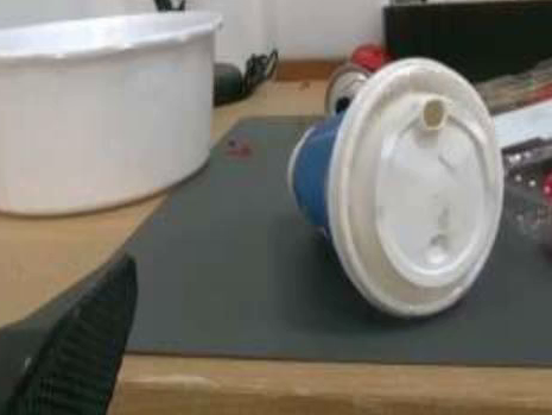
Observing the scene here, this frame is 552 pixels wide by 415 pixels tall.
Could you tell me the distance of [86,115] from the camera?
0.40m

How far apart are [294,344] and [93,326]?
16.8 centimetres

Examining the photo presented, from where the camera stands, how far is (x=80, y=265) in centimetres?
35.6

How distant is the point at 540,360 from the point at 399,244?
2.70 inches

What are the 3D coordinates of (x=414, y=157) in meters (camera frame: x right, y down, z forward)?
(0.060, -0.016, 0.249)

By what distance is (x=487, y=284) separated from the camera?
292 mm

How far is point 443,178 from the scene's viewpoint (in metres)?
0.25

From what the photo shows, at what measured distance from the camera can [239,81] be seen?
2.405 ft

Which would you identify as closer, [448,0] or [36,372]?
[36,372]

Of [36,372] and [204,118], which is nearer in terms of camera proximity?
[36,372]

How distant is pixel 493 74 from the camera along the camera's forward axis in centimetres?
71.6

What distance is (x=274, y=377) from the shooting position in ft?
0.80

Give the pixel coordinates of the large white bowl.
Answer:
(75,106)

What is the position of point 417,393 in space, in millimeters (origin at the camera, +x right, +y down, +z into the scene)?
(56, 55, 227)

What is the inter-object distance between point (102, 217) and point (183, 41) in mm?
109

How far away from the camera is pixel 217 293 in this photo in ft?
1.02

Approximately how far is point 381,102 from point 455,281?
7.0 centimetres
